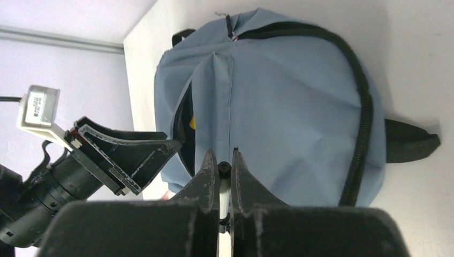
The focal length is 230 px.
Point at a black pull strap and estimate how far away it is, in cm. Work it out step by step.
Position in the image: (411, 144)
Endpoints: (412, 125), (413, 160)
Span in the image = sqrt((413 - 412)**2 + (160 - 125)**2) = 35 px
Real span ~ 3.7 cm
Depth = focal length * real span / span in the image = 230 * 3.7 / 35 = 24.3 cm
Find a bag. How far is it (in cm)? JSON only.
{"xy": [262, 76], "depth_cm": 28.2}
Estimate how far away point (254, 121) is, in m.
0.297
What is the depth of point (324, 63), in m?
0.236
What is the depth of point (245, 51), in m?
0.304
